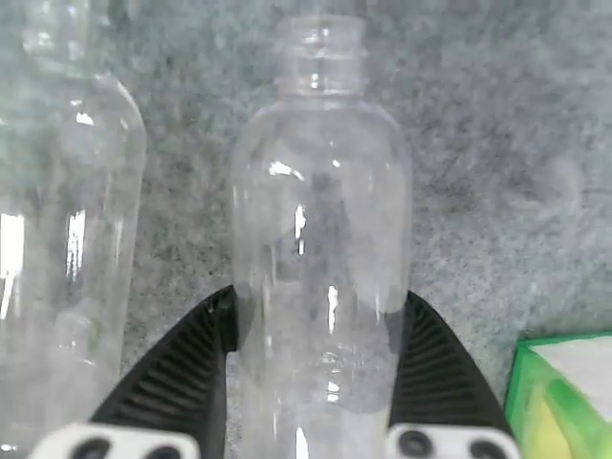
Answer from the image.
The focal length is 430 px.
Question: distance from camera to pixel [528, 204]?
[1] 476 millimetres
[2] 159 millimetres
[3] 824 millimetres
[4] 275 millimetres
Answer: 2

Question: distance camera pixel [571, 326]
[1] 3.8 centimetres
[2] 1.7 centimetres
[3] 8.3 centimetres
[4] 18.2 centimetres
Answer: 4

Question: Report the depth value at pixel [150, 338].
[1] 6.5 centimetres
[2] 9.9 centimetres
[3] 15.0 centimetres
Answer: 3

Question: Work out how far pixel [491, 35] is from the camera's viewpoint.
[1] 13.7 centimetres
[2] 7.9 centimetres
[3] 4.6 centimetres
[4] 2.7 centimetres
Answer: 1

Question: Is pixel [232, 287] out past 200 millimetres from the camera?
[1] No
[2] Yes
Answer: 1

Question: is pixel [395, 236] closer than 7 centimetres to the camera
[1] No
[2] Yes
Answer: 1

